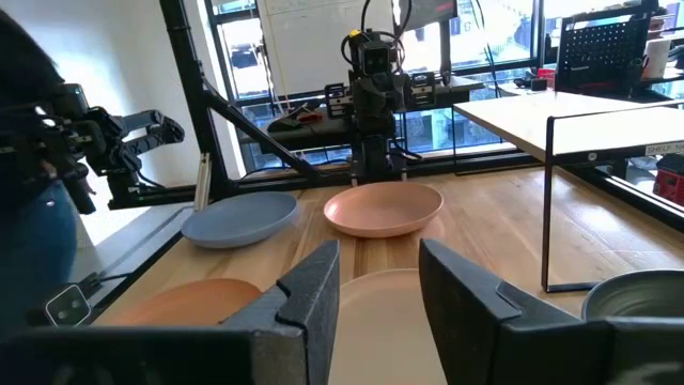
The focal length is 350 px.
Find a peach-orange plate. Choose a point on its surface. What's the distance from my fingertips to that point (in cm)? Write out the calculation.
Where the fingertips would meet: at (381, 252), depth: about 10.9 cm
Peach-orange plate: at (388, 209), depth: about 61.5 cm
Forward = object depth - fingertip depth = 61.5 - 10.9 = 50.6 cm
Right of the fingertips: about 6.1 cm
Down from the fingertips: about 0.9 cm
Total distance = sqrt(forward^2 + right^2 + down^2) = sqrt(50.6^2 + 6.1^2 + 0.9^2) = 51.0 cm
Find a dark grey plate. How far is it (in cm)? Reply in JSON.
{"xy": [238, 220], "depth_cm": 64.6}
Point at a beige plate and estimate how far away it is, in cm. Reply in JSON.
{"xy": [386, 351], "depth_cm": 31.6}
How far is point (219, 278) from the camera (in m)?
0.44
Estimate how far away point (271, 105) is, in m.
3.25
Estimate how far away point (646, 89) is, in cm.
226.4
